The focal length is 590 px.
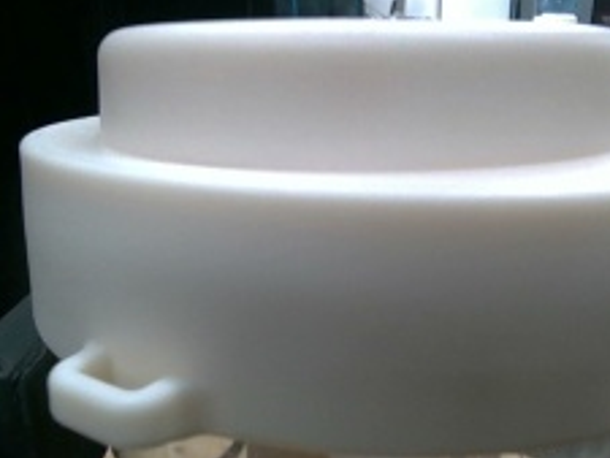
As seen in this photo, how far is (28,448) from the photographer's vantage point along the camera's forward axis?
0.219ft

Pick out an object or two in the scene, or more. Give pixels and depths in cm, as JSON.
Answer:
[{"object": "lid", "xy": [389, 220], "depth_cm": 4.4}]

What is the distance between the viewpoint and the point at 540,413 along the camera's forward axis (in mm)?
50

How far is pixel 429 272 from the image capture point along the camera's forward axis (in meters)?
0.045

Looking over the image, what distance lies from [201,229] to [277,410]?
0.055ft

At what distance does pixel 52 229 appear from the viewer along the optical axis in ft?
0.189

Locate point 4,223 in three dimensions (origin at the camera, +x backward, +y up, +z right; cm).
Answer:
(-115.8, 1.0, -59.0)

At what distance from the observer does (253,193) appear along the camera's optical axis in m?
0.046

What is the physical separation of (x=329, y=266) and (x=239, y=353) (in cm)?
1.1

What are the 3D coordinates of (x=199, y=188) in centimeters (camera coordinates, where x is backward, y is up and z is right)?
(-4.7, 0.3, -0.8)

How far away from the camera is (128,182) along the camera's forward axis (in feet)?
0.163

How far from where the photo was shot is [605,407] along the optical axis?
0.051m

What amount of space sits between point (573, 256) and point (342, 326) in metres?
0.019

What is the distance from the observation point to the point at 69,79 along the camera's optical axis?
1276mm
